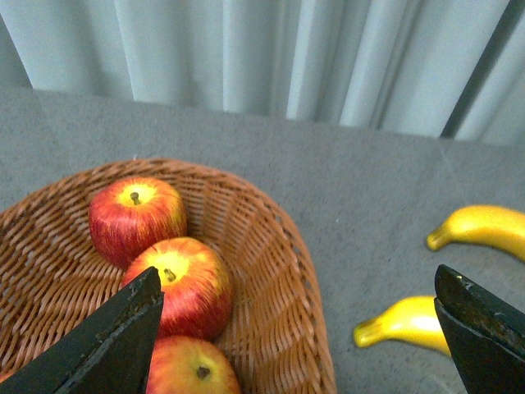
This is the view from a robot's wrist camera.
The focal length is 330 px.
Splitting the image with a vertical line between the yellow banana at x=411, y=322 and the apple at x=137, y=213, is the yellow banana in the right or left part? right
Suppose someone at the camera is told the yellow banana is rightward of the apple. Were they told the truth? yes
